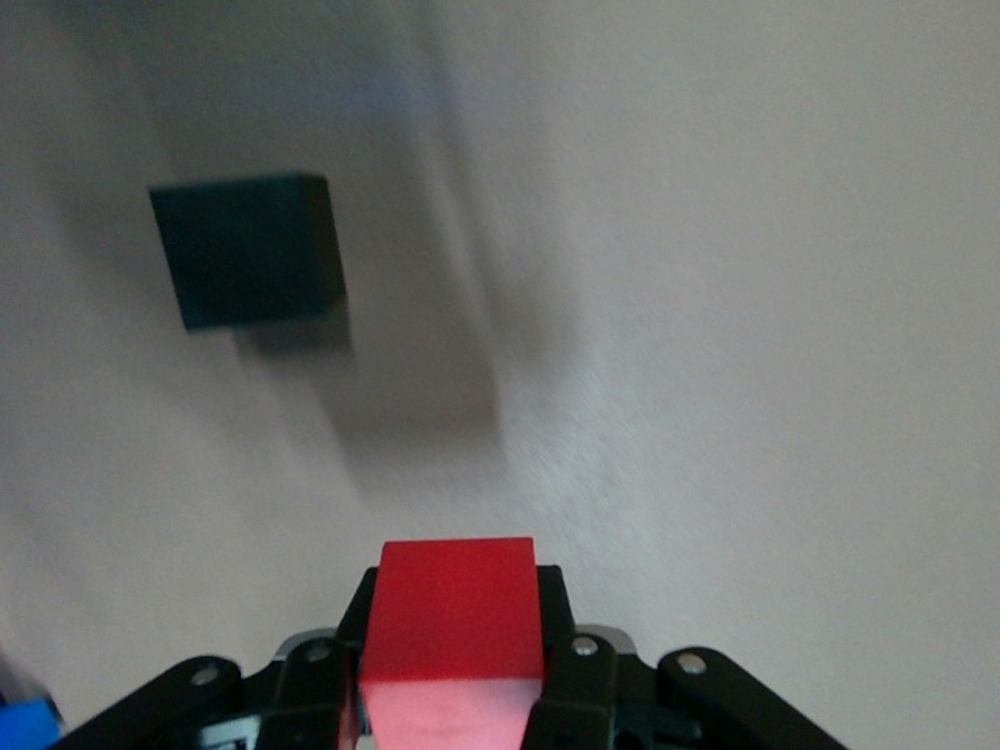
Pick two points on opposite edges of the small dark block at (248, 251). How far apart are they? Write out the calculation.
True size ≈ 3.3 cm
Opposite edges: (239, 180), (257, 323)
Size in the image = √((257 - 239)² + (323 - 180)²) = 144 px
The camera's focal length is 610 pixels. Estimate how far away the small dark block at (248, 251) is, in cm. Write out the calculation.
Distance from the camera = focal length × true size / size in the image = 610 × 3.3 / 144 = 14.0 cm
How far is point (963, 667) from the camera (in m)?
0.245
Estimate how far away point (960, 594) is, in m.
0.234
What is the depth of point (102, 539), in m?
0.200
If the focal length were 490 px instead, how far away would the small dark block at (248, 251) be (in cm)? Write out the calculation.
Distance from the camera = focal length × true size / size in the image = 490 × 3.3 / 144 = 11.2 cm
